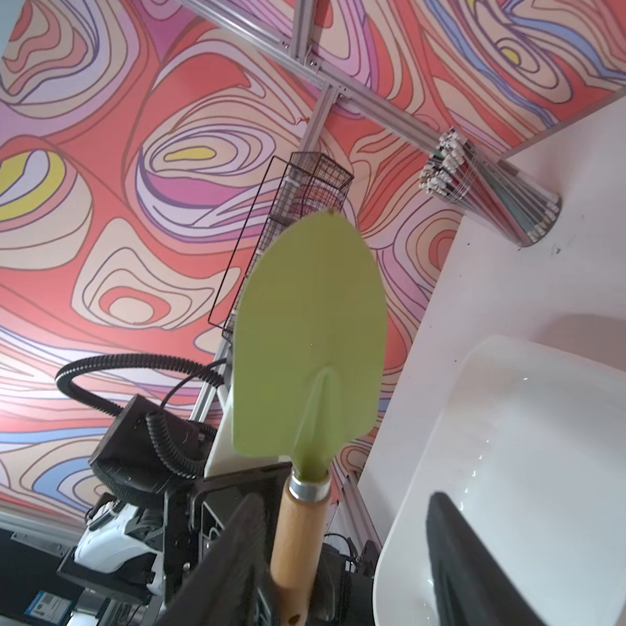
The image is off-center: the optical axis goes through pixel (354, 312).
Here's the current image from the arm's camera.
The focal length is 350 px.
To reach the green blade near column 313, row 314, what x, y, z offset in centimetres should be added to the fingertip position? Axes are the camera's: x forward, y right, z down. (4.7, -1.3, -5.0)
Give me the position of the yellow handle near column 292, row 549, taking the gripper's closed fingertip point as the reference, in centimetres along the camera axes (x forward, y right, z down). (5.5, -2.2, 4.4)
